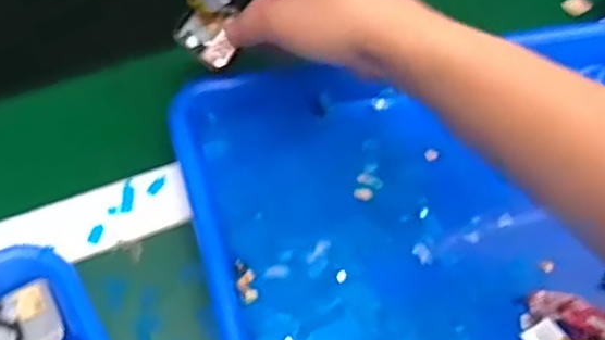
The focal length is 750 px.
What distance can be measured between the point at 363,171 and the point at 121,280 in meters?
0.165

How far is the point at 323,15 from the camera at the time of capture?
15.48 inches

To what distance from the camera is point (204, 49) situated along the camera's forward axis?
0.474 metres

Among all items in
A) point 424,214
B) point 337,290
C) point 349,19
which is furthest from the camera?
point 424,214

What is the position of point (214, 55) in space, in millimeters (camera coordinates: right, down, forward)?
(-56, -72, 472)

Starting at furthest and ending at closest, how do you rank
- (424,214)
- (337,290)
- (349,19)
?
(424,214)
(337,290)
(349,19)

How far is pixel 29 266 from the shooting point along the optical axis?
385 millimetres

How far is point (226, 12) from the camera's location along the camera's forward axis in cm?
46.8

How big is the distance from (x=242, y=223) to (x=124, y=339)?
97mm

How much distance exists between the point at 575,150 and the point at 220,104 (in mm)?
206

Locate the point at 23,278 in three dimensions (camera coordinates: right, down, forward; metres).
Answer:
(-0.150, 0.059, 0.385)

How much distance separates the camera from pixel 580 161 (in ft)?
1.185

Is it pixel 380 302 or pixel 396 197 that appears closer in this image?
pixel 380 302

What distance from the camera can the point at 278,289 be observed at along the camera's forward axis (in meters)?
0.425

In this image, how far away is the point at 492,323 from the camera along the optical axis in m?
0.437

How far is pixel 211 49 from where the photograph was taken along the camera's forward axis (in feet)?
1.545

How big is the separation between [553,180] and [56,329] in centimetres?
26.0

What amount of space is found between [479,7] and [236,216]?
0.500 meters

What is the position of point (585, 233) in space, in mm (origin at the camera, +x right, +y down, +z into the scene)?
(130, 30, 377)

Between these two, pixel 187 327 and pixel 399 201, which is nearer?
pixel 187 327

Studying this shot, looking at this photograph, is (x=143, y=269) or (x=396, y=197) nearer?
(x=143, y=269)

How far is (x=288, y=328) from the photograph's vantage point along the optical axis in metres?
0.411

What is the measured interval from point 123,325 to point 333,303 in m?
0.118
